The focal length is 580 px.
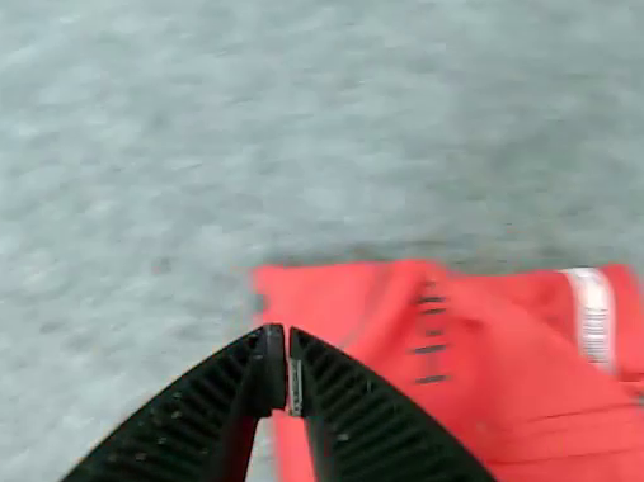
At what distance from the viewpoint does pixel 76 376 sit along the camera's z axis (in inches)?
9.51

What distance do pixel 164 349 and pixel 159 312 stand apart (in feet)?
0.053

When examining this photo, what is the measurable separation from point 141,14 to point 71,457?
0.188m

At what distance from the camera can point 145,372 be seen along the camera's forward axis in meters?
0.245

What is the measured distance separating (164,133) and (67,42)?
0.169 feet

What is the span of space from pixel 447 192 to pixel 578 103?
7.0 centimetres

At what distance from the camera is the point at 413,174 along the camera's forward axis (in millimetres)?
252

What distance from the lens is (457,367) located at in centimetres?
22.4

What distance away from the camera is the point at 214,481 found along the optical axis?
0.084 metres

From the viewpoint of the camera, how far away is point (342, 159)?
24.8cm

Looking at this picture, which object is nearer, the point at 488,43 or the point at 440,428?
the point at 440,428

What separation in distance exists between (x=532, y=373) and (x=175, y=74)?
0.608 ft

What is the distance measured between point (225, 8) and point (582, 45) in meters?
0.155

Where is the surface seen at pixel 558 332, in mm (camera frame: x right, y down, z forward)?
(93, 36, 231)

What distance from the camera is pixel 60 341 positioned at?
24.0 cm

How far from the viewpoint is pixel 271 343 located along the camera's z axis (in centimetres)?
12.2

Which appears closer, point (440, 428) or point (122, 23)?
point (440, 428)

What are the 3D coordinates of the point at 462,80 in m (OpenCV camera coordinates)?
(0.061, -0.069, 0.252)

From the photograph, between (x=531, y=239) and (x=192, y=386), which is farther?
(x=531, y=239)

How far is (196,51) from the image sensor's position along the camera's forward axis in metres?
0.239

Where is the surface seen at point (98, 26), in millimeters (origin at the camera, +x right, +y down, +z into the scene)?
(-90, -87, 233)
